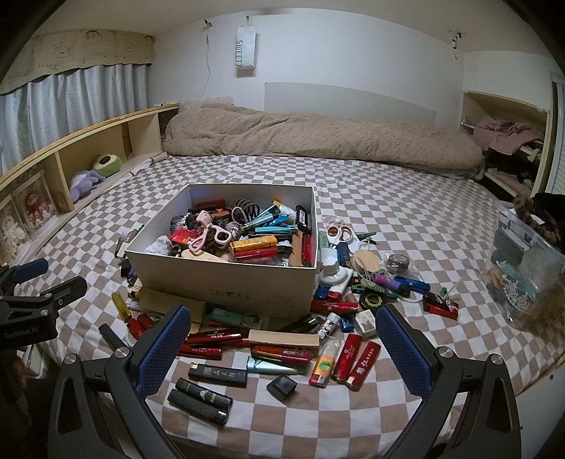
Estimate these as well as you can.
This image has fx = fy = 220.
In the real scene, pixel (340, 285) and pixel (142, 150) are separated by 134.4 cm, point to point.
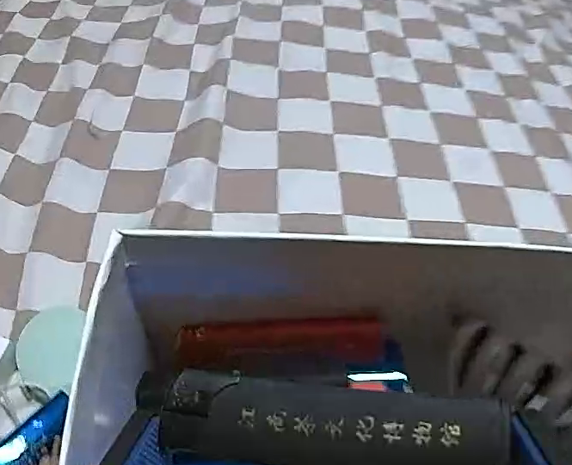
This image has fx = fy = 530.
In the real scene, pixel (158, 425) and pixel (477, 291) are separated by 12.6 cm, point to point.
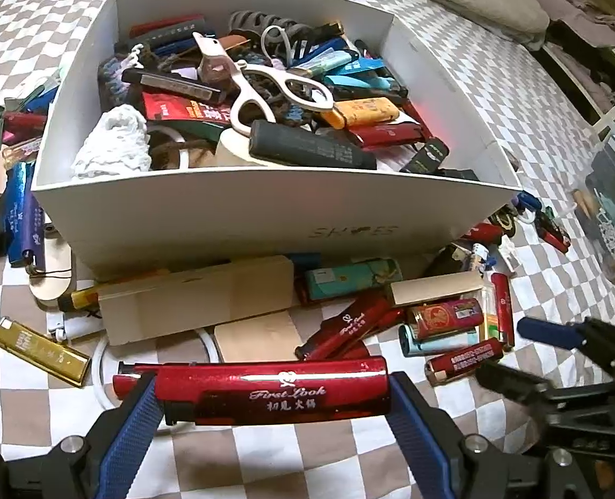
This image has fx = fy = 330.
In the real scene, pixel (301, 184) and pixel (106, 230) are separated by 10.1 cm, point to point.
